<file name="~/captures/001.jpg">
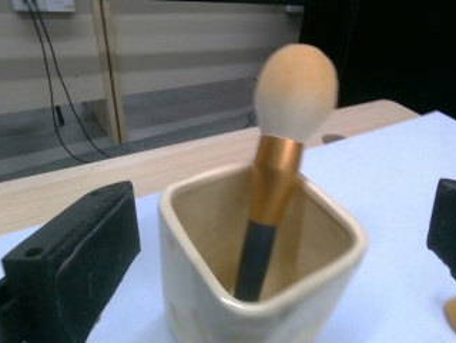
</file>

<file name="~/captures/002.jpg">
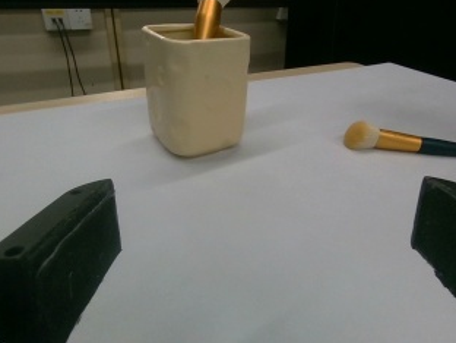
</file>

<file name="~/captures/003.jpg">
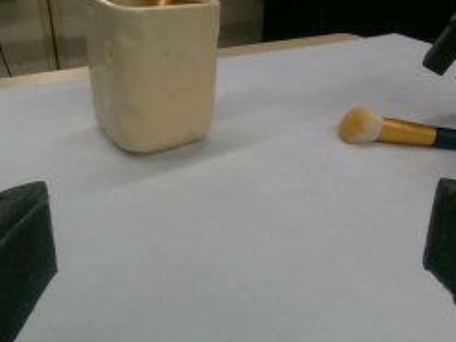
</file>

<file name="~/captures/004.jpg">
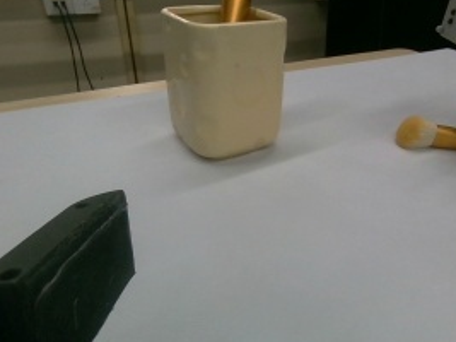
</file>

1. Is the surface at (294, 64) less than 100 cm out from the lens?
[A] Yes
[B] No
A
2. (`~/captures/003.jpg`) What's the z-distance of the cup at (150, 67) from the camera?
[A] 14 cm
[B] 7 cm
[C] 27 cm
C
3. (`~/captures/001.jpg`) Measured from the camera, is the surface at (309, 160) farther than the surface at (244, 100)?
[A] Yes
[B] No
B
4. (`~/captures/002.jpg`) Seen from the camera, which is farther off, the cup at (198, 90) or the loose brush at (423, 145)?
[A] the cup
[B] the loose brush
B
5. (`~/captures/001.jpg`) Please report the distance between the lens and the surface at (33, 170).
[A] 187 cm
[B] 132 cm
B
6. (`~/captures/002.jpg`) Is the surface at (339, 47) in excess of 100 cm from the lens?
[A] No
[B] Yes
B
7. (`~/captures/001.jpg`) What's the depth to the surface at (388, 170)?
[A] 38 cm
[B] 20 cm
A
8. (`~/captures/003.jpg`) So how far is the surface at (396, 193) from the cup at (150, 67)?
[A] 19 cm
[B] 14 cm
A
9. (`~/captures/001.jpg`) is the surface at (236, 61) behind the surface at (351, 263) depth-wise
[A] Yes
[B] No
A
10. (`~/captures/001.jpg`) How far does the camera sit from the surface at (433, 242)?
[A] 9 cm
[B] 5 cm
A
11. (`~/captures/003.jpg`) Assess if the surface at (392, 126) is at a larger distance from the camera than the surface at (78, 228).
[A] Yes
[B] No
A
